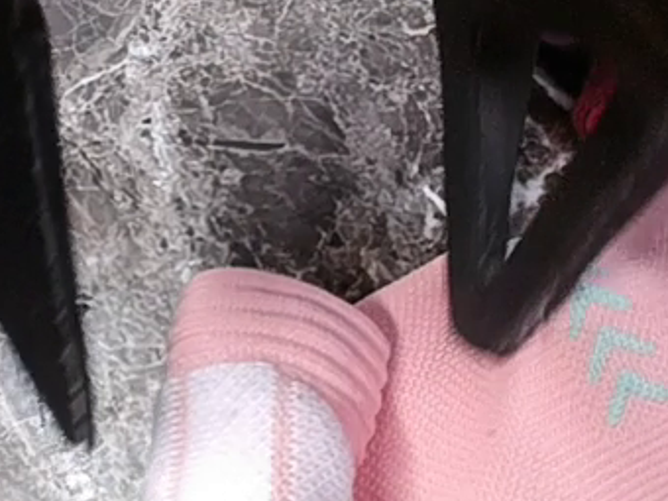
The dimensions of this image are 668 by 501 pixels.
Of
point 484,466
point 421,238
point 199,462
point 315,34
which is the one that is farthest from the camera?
point 315,34

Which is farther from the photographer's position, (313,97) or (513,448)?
(313,97)

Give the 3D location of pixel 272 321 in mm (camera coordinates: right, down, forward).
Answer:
(-9, 11, 102)

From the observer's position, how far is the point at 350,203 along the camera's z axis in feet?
0.486

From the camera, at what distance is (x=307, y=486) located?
0.294 feet

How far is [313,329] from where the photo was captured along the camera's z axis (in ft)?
0.349

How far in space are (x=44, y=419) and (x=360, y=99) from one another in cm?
10.4

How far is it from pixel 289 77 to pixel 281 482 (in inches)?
4.26

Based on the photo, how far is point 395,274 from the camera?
14.0cm

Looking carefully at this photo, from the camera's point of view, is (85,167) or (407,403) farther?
(85,167)

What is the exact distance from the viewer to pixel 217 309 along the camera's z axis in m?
0.102

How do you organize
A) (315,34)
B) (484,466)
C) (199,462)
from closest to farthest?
1. (199,462)
2. (484,466)
3. (315,34)

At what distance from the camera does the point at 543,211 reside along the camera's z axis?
0.108 metres

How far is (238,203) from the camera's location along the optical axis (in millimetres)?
150

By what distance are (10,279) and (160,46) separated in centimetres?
12.6

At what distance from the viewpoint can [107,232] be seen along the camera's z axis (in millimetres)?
148

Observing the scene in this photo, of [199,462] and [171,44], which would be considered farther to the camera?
[171,44]

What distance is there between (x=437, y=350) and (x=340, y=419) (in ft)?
0.094

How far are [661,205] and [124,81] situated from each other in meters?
0.134

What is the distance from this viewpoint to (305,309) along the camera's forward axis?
0.352ft

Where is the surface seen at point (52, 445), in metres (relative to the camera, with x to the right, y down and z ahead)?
(-0.057, 0.041, 0.126)

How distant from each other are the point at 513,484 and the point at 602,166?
0.193 ft

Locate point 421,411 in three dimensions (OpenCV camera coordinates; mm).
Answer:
(17, 30, 122)
